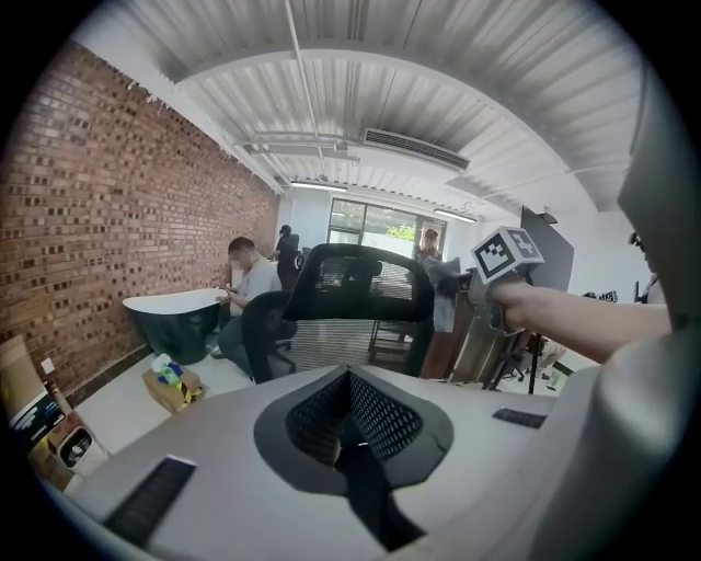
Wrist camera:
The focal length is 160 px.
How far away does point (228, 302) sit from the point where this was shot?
Approximately 4.4 ft.
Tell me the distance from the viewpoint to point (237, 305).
Approximately 3.6 ft.
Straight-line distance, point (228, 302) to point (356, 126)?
Approximately 8.2 ft.
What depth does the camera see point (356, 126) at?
Approximately 5.5 ft.
